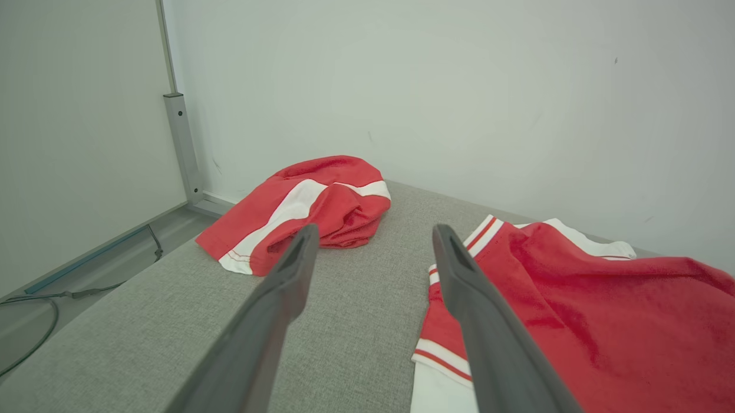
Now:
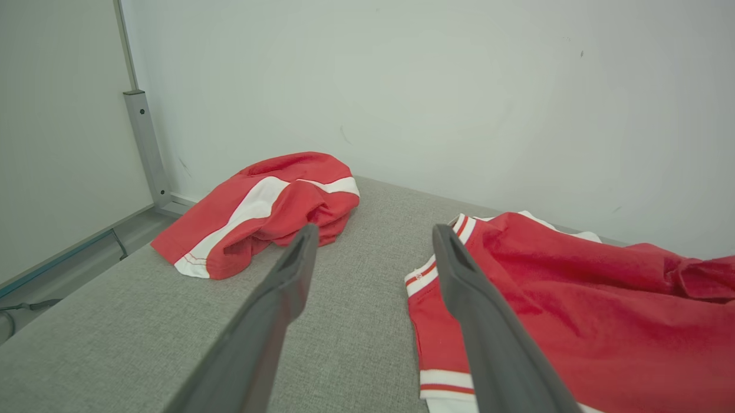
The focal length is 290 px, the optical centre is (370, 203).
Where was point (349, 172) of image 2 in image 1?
[380, 176]
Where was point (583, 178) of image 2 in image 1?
[616, 186]
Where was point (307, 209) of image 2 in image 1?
[344, 211]
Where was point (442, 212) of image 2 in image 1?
[471, 218]
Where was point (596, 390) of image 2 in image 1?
[633, 401]
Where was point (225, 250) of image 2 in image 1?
[268, 249]
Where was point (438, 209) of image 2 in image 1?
[466, 214]
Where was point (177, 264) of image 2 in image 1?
[221, 260]
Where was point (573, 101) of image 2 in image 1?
[608, 108]
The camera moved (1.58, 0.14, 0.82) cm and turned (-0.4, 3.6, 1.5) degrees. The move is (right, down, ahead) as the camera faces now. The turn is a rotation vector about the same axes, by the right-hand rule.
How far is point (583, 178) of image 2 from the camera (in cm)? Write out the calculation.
Same point in image 1: (616, 186)
Lens distortion: too large to triangulate
Depth ~ 52.4 cm
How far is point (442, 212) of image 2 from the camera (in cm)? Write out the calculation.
Same point in image 1: (471, 218)
Lens distortion: small
With the camera's turn undone = (471, 218) rotated by (0.4, -3.6, -1.5) degrees = (451, 213)
Parallax in x = 451 - 442 = 9 px, too small to triangulate
Depth ~ 39.0 cm
